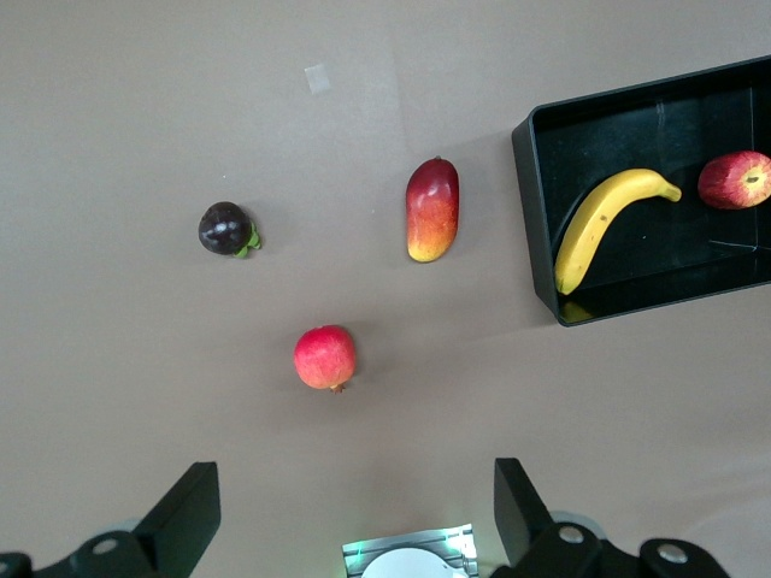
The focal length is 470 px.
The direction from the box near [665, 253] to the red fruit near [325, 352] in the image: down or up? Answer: down
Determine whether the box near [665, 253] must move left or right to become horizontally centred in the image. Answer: left
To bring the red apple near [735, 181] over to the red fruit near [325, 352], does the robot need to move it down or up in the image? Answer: down
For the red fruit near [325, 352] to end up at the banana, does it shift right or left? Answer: right
